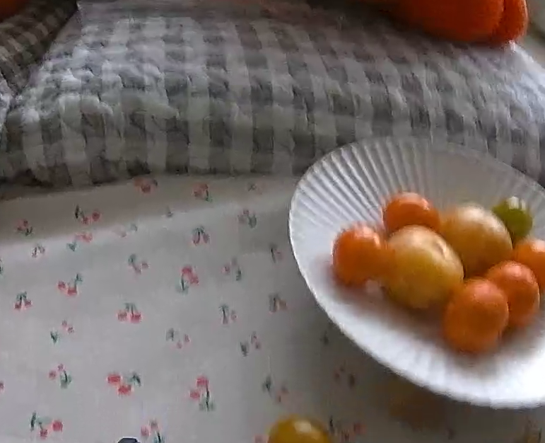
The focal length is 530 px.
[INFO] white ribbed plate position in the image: x=325, y=187
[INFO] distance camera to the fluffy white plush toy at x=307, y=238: Can't see any fluffy white plush toy
